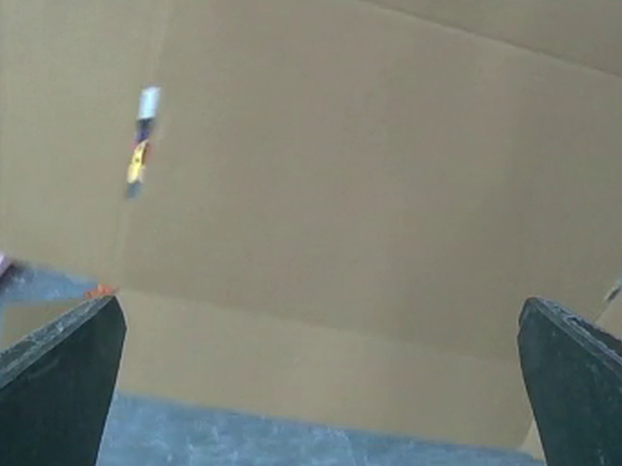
Next: depth of the spot at pixel [144, 410] minus depth of the spot at pixel [501, 278].
Answer: approximately 25.8 centimeters
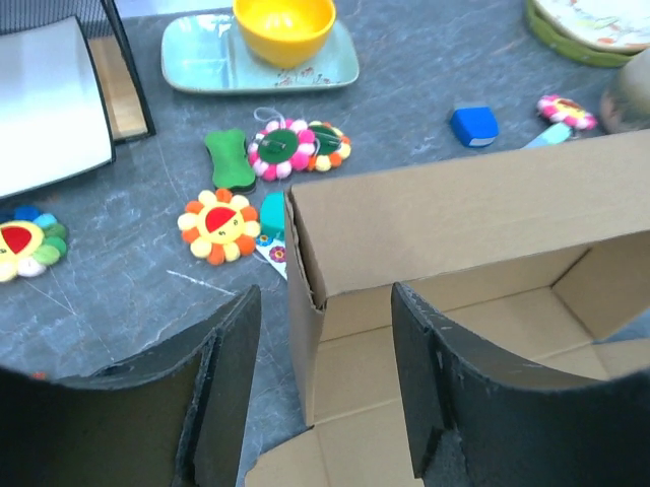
Next: depth of the spot at pixel [369, 423] minus depth of the spot at pixel [516, 367].
Answer: approximately 21.9 centimeters
